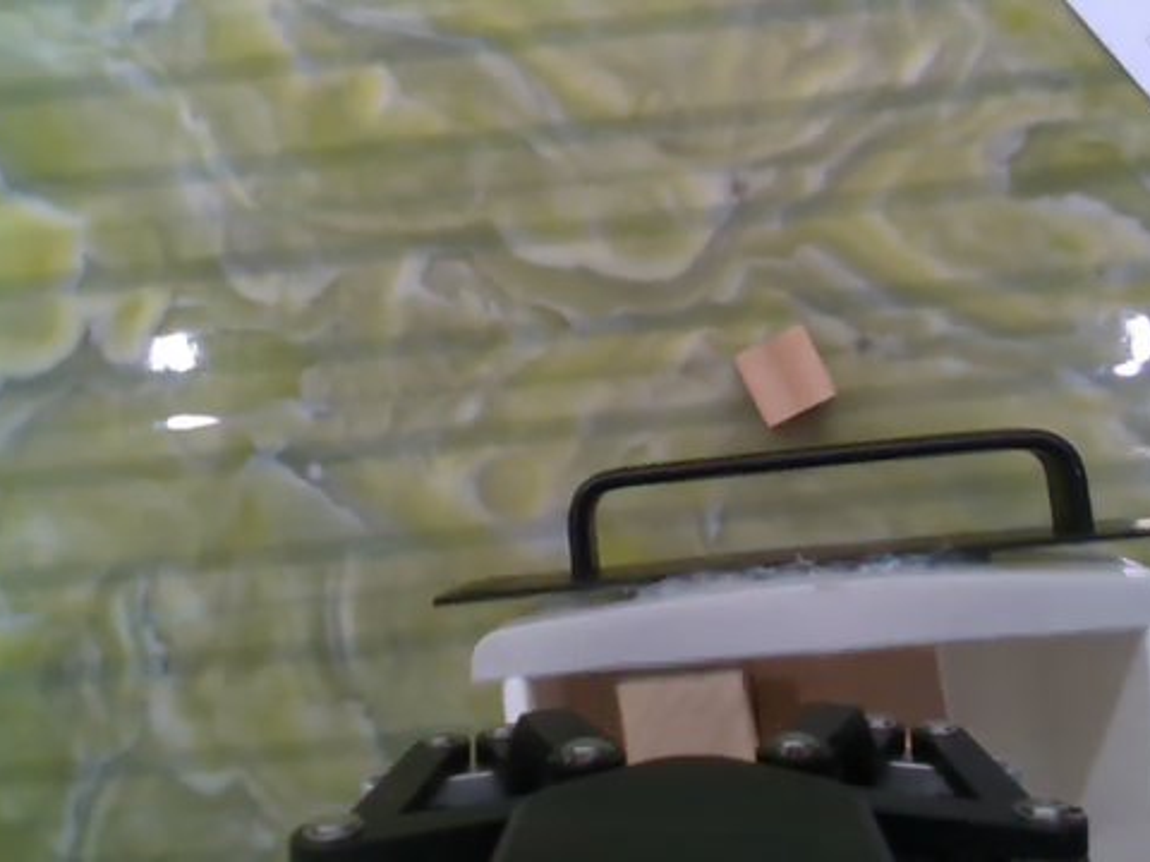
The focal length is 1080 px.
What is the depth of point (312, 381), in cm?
44.4
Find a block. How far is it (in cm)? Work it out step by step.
Pixel: (787, 379)
Opposite edges: (767, 340), (804, 412)
Apparent size = sqrt((804 - 767)**2 + (412 - 340)**2) = 81 px
Real size ~ 3.1 cm
Distance from the camera = focal length * real size / apparent size = 1080 * 3.1 / 81 = 41.3 cm
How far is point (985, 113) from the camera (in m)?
0.436
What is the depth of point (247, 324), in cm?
44.5
